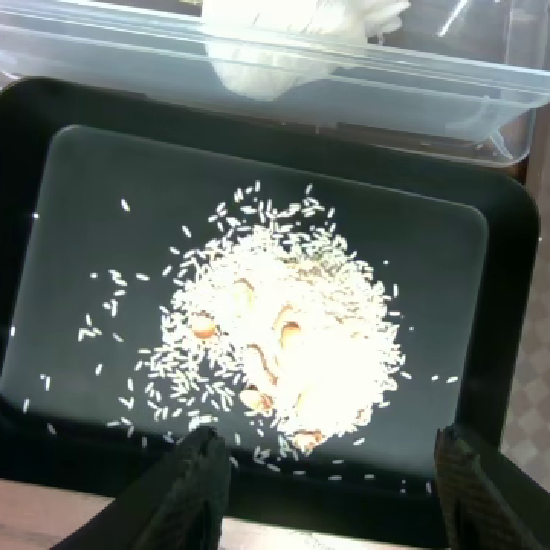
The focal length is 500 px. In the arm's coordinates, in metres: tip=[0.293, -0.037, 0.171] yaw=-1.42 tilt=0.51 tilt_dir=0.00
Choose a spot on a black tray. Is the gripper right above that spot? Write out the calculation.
Black tray: at (86, 147)
Where the gripper would land: (296, 353)
Gap right in the image ~ -0.115 m
Gap up in the image ~ 0.109 m
Image right, in the arm's axes = (cos(yaw), sin(yaw)) = (cos(-1.42), sin(-1.42)) = (0.150, -0.989)
Image up, in the arm's axes = (-sin(yaw), cos(yaw)) = (0.989, 0.150)
Move = gap right * image right + gap up * image up = -0.115 * (0.150, -0.989) + 0.109 * (0.989, 0.150) = (0.091, 0.130) m
Target = tip + move = (0.293, -0.037) + (0.091, 0.130) = (0.384, 0.093) m
Distance to move = sqrt(0.091**2 + 0.130**2) = 0.159 m
Lined up (within 0.02 m)? 0.159 >= 0.02, so no
